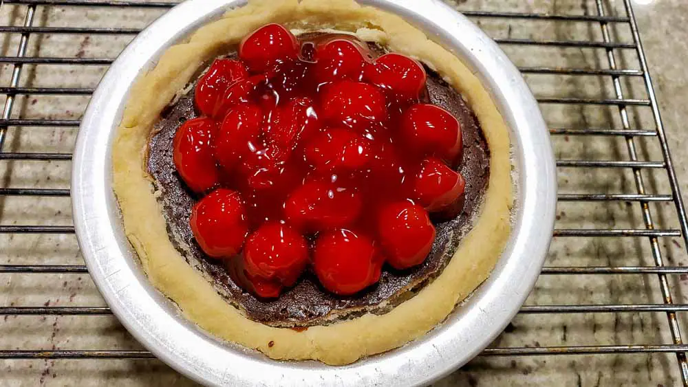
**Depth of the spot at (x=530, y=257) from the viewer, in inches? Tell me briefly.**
I'd estimate 8.2 inches.

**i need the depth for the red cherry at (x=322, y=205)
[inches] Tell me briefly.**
Its depth is about 7.5 inches.

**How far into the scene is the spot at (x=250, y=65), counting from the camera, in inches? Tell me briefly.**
8.4 inches from the camera.

